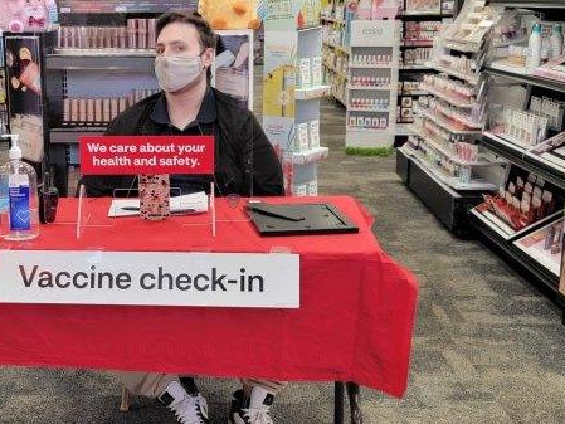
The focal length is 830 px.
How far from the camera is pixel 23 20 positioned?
3.75 metres

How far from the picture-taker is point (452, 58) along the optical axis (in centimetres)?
733

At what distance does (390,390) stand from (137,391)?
1.12m

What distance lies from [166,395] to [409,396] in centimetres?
124

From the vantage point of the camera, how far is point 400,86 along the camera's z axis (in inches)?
433

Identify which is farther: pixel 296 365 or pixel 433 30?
pixel 433 30

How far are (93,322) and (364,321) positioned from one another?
859 millimetres

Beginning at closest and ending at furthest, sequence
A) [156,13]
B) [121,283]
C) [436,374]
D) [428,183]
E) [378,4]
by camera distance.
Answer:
[121,283] < [436,374] < [156,13] < [428,183] < [378,4]

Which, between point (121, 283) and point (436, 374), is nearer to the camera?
point (121, 283)

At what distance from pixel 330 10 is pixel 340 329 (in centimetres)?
1326

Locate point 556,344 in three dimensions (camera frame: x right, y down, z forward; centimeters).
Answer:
(143, 70, 466)

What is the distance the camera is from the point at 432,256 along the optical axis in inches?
247

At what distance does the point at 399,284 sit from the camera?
102 inches

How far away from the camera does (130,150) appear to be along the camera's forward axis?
8.56ft

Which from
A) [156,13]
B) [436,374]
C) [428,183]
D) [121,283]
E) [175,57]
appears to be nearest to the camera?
[121,283]

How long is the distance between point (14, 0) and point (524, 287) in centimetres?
364

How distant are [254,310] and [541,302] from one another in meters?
3.17

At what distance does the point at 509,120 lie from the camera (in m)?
6.25

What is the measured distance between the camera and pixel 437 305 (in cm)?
522

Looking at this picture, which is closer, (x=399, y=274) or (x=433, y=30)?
(x=399, y=274)

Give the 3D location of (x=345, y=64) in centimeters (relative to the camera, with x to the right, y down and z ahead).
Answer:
(94, -226, 1312)

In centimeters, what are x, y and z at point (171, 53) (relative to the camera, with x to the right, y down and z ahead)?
(-44, -63, 329)

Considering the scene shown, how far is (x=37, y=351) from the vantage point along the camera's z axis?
266 centimetres
